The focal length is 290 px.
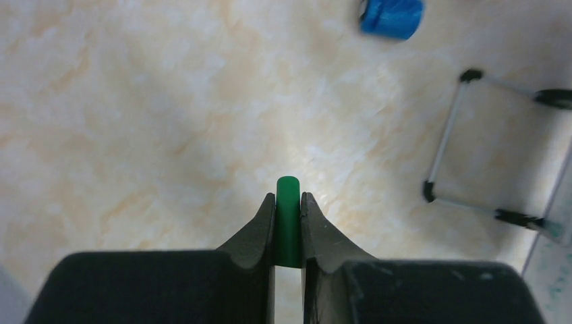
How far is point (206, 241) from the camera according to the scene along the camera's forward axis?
0.34 metres

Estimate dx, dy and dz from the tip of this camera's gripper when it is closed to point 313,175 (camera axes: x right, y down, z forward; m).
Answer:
(0.026, -0.004, 0.188)

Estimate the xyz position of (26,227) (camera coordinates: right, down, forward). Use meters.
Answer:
(-0.295, 0.073, 0.322)

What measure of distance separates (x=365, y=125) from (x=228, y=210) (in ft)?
0.61

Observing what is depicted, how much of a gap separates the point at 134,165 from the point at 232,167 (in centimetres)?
10.7

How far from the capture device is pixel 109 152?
1.036 ft

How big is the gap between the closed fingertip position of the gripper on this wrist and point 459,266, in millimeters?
118

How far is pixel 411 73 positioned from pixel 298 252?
0.28 metres

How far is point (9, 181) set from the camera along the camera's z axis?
0.31 meters

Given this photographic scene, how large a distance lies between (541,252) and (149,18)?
0.51 metres

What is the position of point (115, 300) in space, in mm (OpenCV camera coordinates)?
(-19, 15, 30)

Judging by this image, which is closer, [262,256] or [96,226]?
[262,256]

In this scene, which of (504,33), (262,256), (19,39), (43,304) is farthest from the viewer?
(504,33)

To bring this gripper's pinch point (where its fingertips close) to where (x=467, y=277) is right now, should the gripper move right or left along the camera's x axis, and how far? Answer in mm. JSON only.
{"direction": "right", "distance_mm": 20}

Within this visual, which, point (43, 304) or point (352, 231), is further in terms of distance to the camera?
point (352, 231)

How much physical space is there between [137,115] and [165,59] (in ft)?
0.22

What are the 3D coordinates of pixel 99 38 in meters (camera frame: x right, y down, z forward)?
(-0.197, -0.127, 0.296)

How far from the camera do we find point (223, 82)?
31.2 centimetres

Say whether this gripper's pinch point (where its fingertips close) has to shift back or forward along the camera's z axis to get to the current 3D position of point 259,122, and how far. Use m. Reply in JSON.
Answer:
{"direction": "forward", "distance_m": 0.173}

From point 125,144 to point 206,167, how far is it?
91 millimetres

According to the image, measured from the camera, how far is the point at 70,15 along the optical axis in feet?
0.95

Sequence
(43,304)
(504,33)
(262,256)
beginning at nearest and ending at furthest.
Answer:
(43,304)
(262,256)
(504,33)

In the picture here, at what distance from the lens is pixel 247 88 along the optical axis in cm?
31.5

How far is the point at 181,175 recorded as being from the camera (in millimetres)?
326

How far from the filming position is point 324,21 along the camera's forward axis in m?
0.31

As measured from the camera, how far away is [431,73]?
32.7 centimetres
